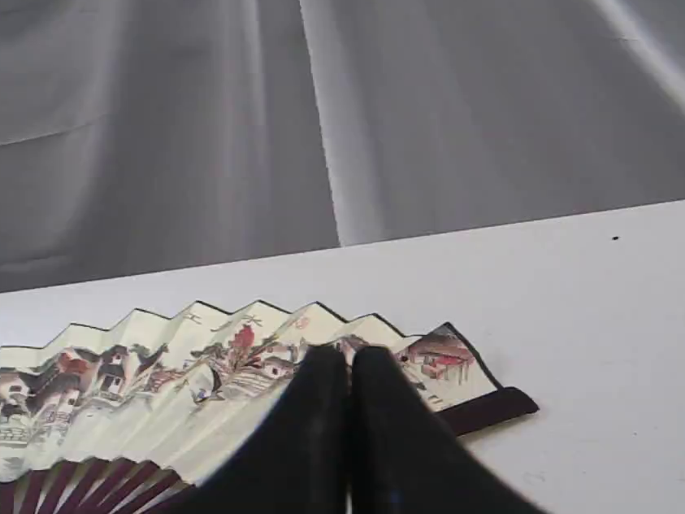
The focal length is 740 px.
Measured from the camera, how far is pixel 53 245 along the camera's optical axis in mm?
1164

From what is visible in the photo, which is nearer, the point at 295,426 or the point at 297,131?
the point at 295,426

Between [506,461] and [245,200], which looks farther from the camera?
[245,200]

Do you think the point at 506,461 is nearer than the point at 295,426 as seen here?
No

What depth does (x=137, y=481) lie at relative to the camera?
1.440 feet

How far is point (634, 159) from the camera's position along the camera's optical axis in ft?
3.34

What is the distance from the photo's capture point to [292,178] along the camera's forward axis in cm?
107.5

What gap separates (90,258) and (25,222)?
0.11 metres

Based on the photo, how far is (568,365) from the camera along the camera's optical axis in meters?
0.48

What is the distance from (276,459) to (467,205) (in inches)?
39.87

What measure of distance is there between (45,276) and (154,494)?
86.3 cm

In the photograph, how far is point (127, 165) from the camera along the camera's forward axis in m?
1.09

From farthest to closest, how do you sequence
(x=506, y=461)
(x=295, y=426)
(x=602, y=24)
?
(x=602, y=24) → (x=506, y=461) → (x=295, y=426)

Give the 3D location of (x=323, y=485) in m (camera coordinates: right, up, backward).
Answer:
(-0.002, -0.023, -0.075)

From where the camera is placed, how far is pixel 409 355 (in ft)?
1.58

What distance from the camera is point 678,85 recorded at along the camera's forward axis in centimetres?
96.9

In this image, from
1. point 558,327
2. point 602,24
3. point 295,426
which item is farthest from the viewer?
point 602,24

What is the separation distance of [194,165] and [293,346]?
0.59 metres

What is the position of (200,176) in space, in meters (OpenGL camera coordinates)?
(-0.211, 0.120, -1.086)

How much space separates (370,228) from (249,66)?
0.964 feet

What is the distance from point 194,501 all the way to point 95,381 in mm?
519

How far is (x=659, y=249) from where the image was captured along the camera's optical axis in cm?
59.1

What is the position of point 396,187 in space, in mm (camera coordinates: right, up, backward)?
(78, 102, -1067)
